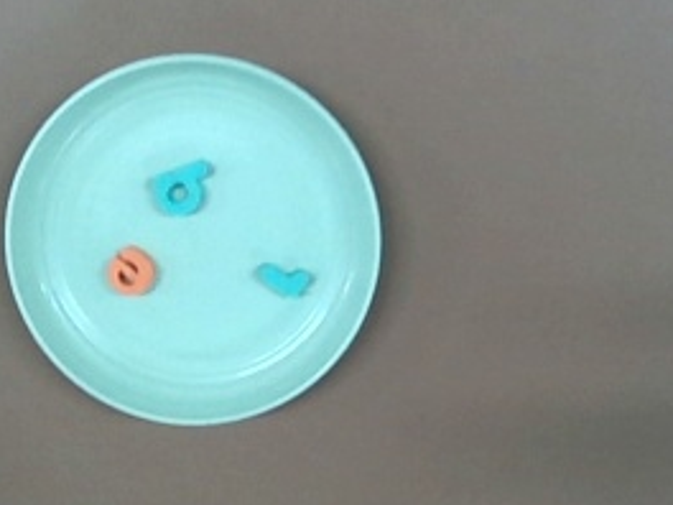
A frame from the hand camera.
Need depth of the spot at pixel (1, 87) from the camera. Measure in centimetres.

The camera is 52.7 centimetres from the spot at pixel (1, 87).

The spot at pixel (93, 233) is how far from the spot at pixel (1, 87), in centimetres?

The distance is about 9.3 centimetres.

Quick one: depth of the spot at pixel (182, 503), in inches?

Estimated at 22.5 inches.

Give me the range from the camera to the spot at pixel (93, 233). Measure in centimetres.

I'd say 53.6 centimetres.

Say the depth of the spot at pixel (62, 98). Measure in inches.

20.8 inches.

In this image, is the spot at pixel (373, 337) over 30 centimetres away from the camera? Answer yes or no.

yes

